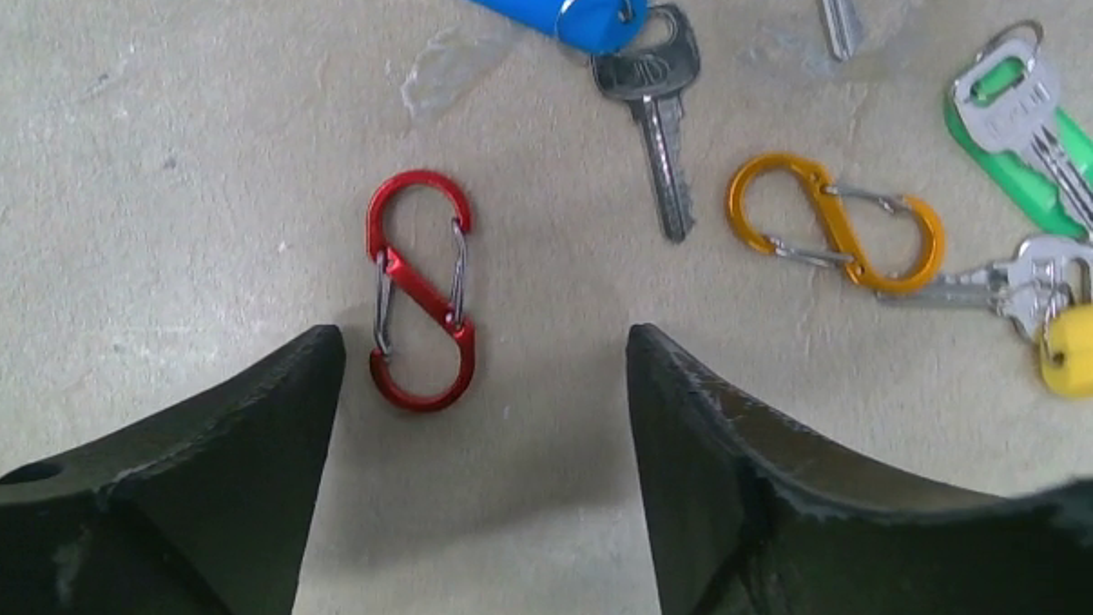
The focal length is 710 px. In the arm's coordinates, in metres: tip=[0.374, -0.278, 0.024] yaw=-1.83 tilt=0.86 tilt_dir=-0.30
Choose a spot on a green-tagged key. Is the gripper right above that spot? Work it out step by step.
Green-tagged key: pixel (1003, 115)
Spot straight below the gripper: (482, 336)
Error right in the image ≈ 0.118 m
Error up in the image ≈ 0.050 m
Image right, in the arm's axes = (cos(yaw), sin(yaw)) = (cos(-1.83), sin(-1.83)) = (-0.256, -0.967)
Image up, in the arm's axes = (-sin(yaw), cos(yaw)) = (0.967, -0.256)
Move = error right * image right + error up * image up = 0.118 * (-0.256, -0.967) + 0.050 * (0.967, -0.256) = (0.018, -0.127) m
New position = tip + move = (0.374, -0.278) + (0.018, -0.127) = (0.392, -0.405) m
Distance to move = sqrt(0.018^2 + (-0.127)^2) = 0.128 m
Lined up (within 0.02 m)? 0.128 >= 0.02, so no
